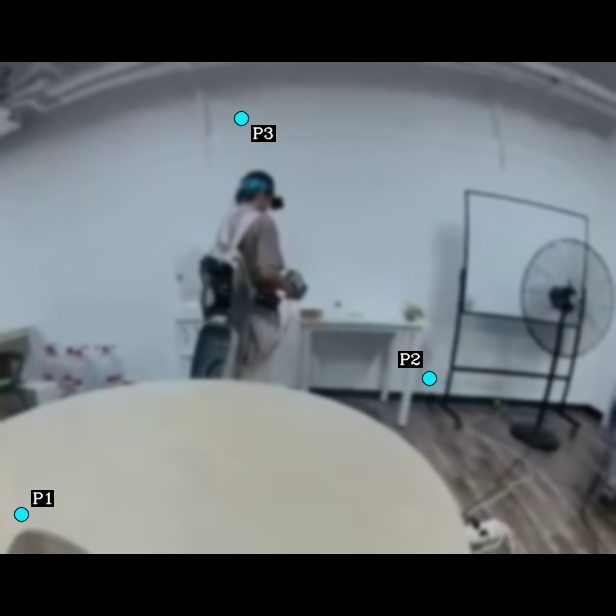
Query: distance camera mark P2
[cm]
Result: Approx. 295cm.
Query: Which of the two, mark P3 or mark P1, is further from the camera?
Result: Mark P3.
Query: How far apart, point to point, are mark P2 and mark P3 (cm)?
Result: Approx. 266cm.
